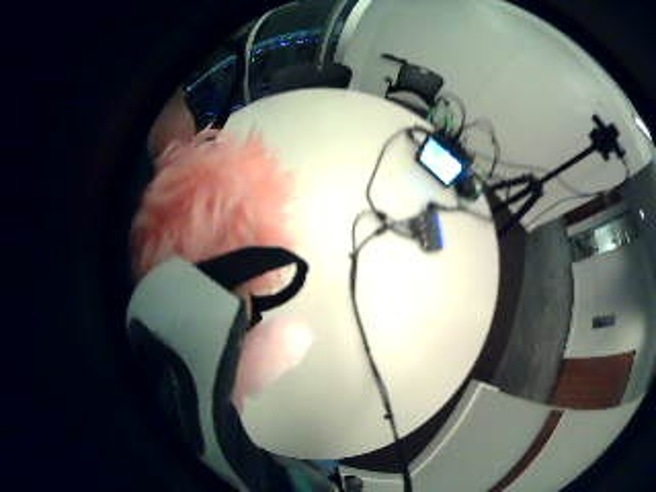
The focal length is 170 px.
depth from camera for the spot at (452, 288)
roughly 13.7in
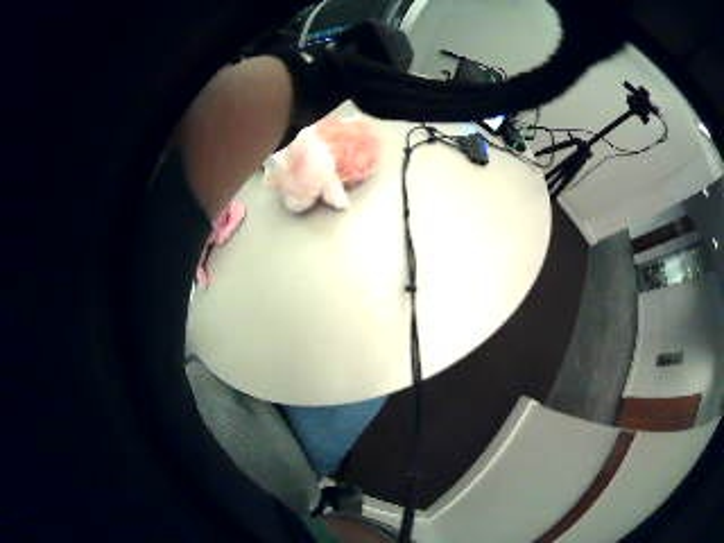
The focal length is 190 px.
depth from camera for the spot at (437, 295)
roughly 10.2in
